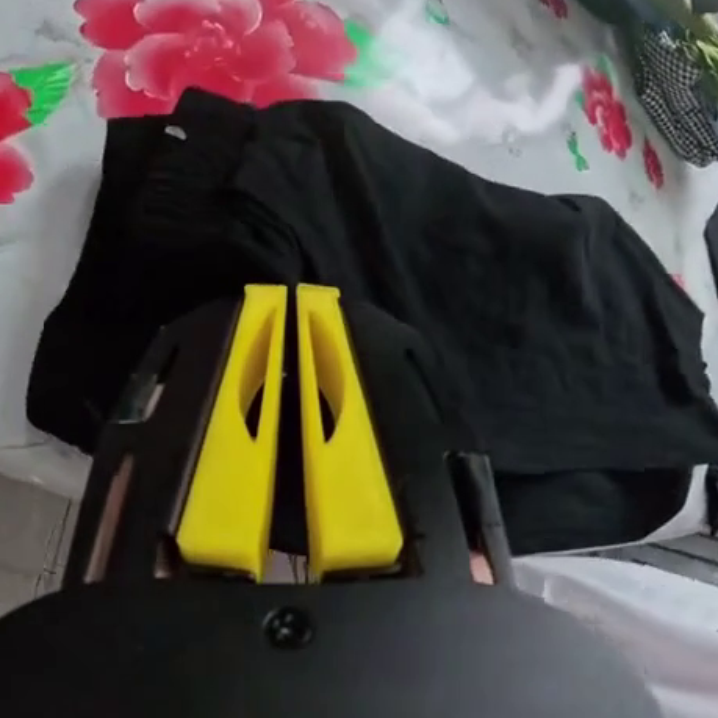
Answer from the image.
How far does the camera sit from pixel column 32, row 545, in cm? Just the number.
95.5

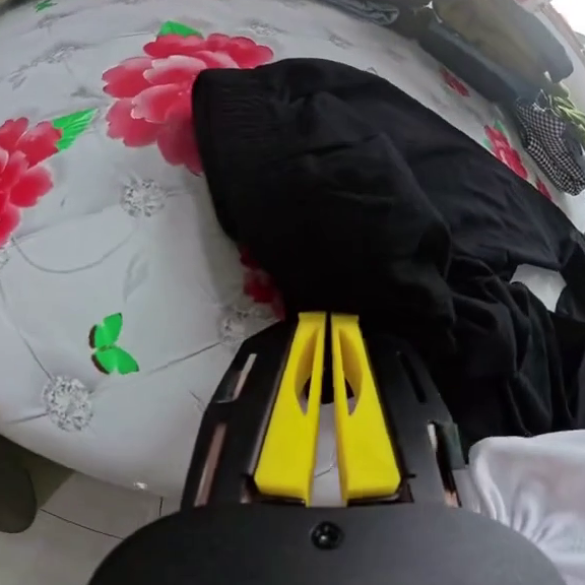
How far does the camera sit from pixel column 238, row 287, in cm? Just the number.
21.3

